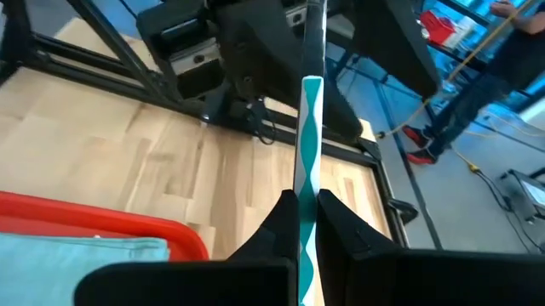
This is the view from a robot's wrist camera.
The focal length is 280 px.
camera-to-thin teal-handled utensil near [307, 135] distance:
100 mm.
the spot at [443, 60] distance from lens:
3035 mm.
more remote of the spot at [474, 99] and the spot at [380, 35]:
The spot at [474, 99].
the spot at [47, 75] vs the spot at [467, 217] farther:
The spot at [467, 217].
